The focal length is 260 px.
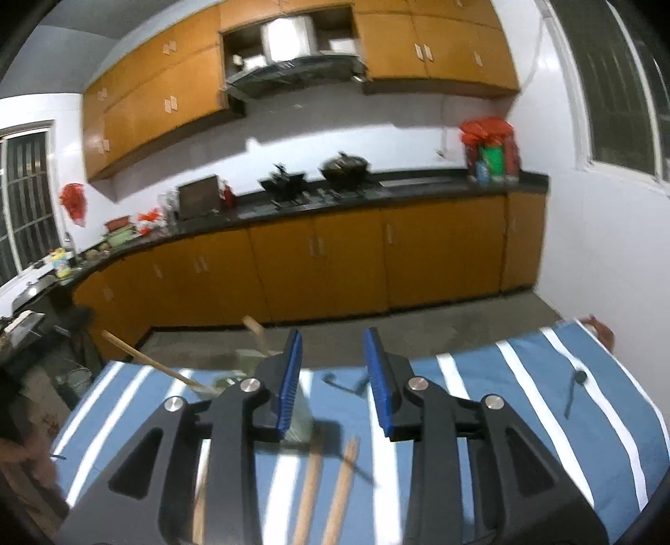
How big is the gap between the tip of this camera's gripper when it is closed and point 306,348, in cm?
140.0

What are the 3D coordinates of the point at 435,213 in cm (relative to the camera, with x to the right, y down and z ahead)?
(56.1, -33.1, 131.5)

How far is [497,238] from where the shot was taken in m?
1.346

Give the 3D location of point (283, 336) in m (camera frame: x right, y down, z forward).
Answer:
(-0.320, 0.405, 1.587)

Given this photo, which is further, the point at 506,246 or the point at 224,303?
the point at 224,303

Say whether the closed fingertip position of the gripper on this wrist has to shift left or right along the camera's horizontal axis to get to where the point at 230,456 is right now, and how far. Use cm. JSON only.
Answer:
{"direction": "left", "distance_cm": 2.7}

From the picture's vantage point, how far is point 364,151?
1.703m

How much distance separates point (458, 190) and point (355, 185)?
62.1 centimetres

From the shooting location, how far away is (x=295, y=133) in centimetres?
166.5

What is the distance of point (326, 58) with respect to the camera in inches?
42.50

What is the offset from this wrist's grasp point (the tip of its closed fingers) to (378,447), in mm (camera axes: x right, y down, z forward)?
(61, 202, 160)

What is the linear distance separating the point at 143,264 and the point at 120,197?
109.0 centimetres

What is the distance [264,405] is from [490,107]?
92.23 inches

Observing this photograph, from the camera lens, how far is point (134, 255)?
147.0 cm

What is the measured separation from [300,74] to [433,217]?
1.194m

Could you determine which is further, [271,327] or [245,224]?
[271,327]

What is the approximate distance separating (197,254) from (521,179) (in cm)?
231.0

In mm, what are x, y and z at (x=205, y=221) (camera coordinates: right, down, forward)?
(-845, -338, 1527)

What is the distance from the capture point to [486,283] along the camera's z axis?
1478 millimetres

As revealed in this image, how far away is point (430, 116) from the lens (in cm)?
156.0

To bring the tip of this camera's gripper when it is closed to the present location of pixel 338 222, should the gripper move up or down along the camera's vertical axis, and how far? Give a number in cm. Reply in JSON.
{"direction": "up", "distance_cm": 30.8}

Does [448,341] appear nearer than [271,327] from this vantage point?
Yes

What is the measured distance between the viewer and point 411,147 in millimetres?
1669

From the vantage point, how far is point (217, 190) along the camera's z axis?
179.4cm

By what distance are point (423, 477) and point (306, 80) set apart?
1.885m
